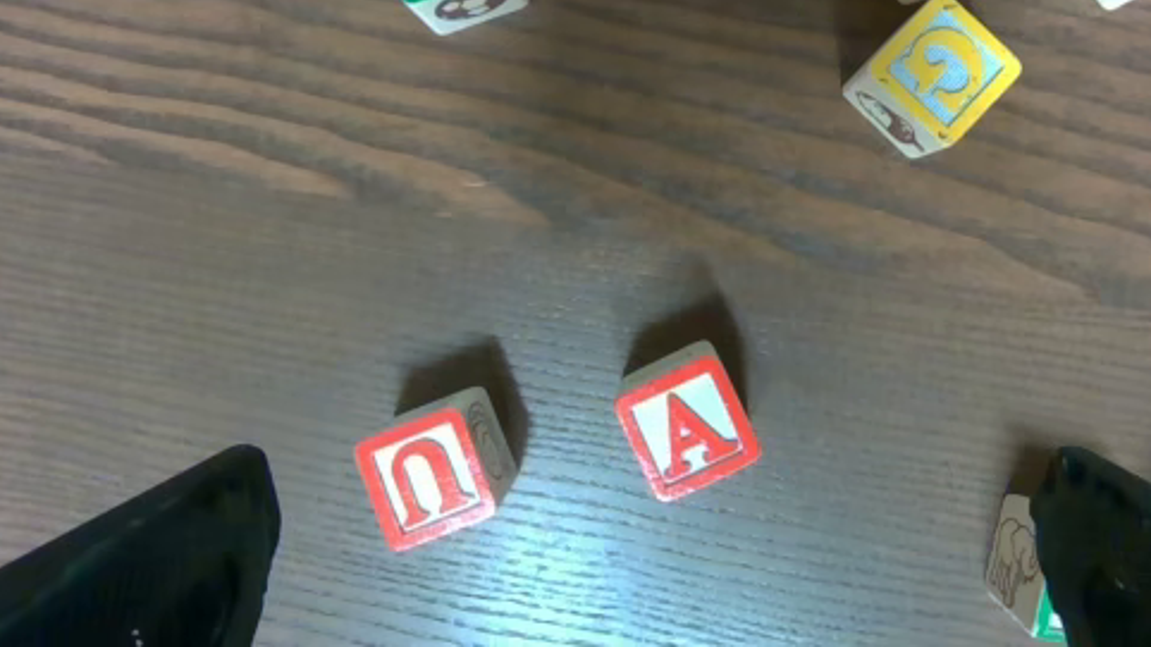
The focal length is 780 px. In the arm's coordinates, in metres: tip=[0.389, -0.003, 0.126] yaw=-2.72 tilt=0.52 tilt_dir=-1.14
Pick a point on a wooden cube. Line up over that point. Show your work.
Wooden cube: pixel (937, 75)
Spot straight below the gripper: (643, 373)
Gap right in the image ≈ 0.075 m
Gap up in the image ≈ 0.079 m
Image right, in the arm's axes = (cos(yaw), sin(yaw)) = (cos(-2.72), sin(-2.72)) = (-0.912, -0.409)
Image up, in the arm's axes = (-sin(yaw), cos(yaw)) = (0.409, -0.912)
Move = gap right × image right + gap up × image up = 0.075 × (-0.912, -0.409) + 0.079 × (0.409, -0.912) = (-0.036, -0.103) m
New position = tip + move = (0.389, -0.003) + (-0.036, -0.103) = (0.353, -0.106) m
Length of the move = √((-0.036)² + (-0.103)²) = 0.109 m
Lined up before the move (within 0.02 m)? 0.109 ≥ 0.02, so no
